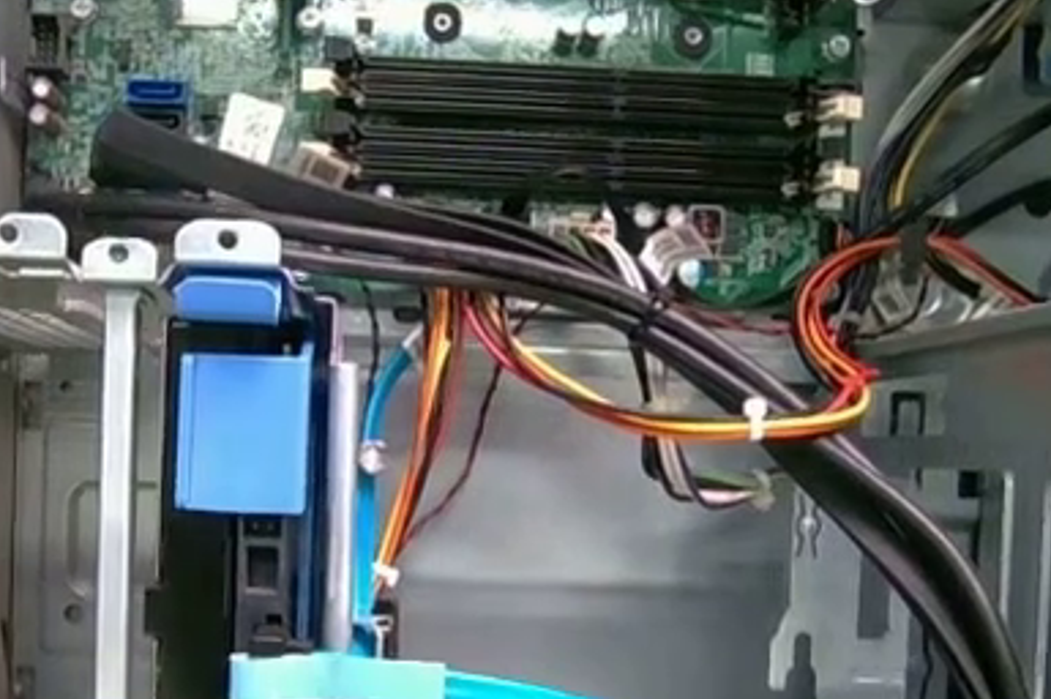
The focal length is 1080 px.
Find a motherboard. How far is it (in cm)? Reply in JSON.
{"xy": [435, 12], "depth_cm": 31.6}
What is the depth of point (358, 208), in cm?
24.9
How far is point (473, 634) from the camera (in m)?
0.34
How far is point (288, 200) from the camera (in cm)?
24.8
